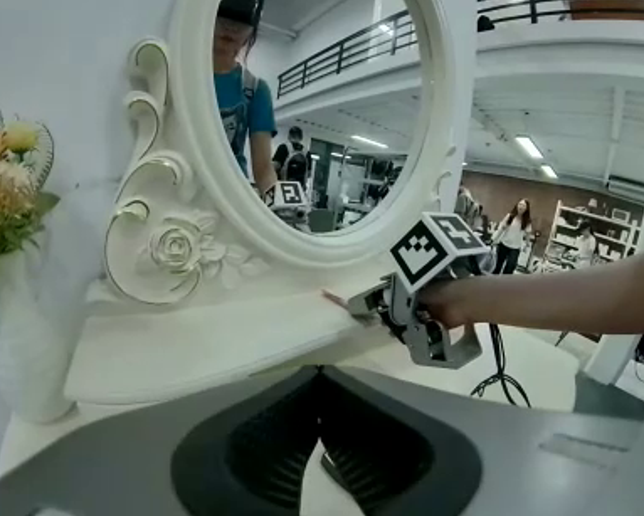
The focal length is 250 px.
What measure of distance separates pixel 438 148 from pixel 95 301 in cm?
66.3

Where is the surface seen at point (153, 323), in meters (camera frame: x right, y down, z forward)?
(-0.209, 0.084, 0.277)

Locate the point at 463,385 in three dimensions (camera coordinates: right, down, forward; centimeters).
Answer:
(24.1, 21.9, 38.0)

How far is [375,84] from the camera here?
3479 mm

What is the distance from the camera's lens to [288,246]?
0.365 m

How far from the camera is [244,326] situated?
1.032ft

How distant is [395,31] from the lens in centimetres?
312.2

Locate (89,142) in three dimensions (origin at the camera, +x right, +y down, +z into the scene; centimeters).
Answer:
(-26.8, -13.3, 21.3)

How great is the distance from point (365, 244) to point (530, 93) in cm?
324.6

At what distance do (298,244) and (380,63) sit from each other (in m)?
4.300

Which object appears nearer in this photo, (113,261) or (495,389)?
(113,261)

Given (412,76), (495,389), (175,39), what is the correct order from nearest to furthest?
(175,39) → (495,389) → (412,76)

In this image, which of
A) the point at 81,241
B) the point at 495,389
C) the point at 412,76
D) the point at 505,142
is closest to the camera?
the point at 81,241

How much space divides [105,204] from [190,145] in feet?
0.430

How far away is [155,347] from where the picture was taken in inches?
9.55

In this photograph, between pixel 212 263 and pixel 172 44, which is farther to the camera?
pixel 212 263

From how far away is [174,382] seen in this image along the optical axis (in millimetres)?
206

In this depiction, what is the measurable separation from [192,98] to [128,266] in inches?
8.16

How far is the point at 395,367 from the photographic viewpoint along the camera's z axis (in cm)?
41.7

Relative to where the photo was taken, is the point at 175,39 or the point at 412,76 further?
the point at 412,76

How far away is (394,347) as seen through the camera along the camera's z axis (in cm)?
47.3

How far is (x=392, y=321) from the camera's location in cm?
28.5

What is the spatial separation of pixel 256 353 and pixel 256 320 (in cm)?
6.8
